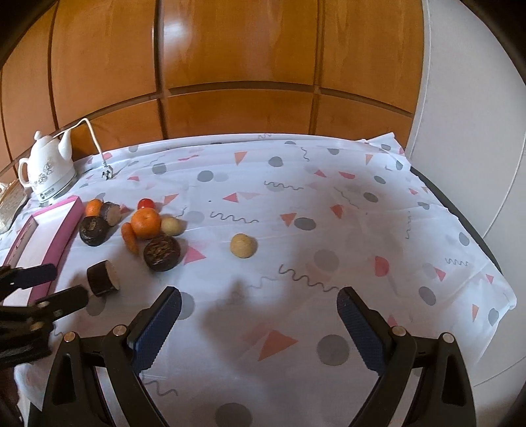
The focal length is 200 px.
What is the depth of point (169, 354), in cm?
13.5
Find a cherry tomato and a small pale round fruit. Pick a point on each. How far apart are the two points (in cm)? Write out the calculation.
Cherry tomato: at (145, 202), depth ≈ 26.0 cm
Small pale round fruit: at (243, 246), depth ≈ 21.4 cm
Difference in the image plane ≈ 16.0 cm
Depth difference = 26.0 - 21.4 = 4.6 cm
Distance = √(difference in the image plane² + depth difference²) = √(16.0² + 4.6²) = 16.6 cm
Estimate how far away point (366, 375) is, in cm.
12.1
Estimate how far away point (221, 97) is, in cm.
40.0
